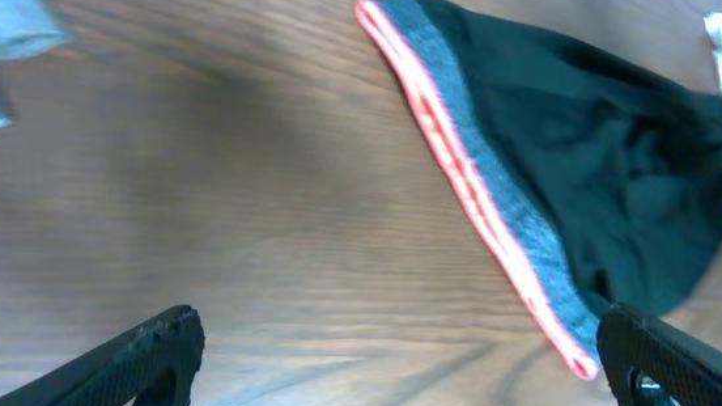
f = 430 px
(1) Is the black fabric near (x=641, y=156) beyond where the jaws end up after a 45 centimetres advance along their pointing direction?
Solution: No
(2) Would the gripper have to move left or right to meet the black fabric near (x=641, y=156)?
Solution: right
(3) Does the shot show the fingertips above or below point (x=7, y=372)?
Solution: Above
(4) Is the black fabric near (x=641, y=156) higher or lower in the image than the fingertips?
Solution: Higher
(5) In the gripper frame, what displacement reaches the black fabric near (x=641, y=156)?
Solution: Right: 25.9 centimetres, down: 11.0 centimetres and forward: 35.1 centimetres
